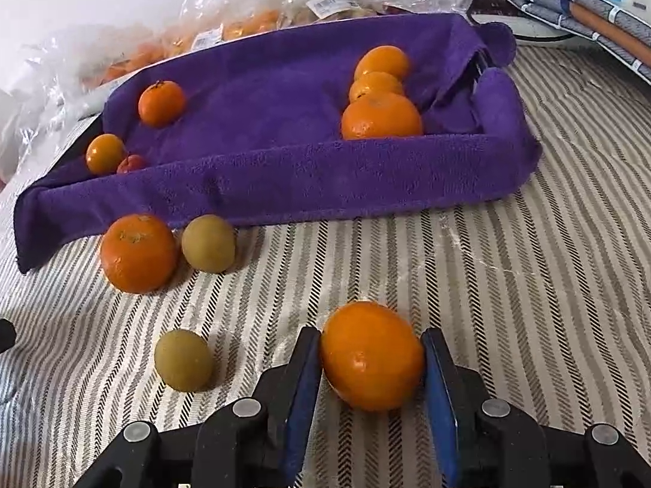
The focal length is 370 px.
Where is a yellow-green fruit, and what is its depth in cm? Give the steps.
Pixel: (209, 243)
Edge pixels: (208, 214), (208, 273)
Size in pixels = 273 − 214 = 59 px
Physical size ≈ 2.6 cm
Distance from the camera = focal length × physical size / size in pixels = 370 × 2.6 / 59 = 16.3 cm
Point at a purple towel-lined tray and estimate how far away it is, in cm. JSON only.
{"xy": [304, 185], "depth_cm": 15.9}
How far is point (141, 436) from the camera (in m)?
0.062
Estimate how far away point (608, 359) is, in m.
0.110
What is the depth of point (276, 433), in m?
0.071
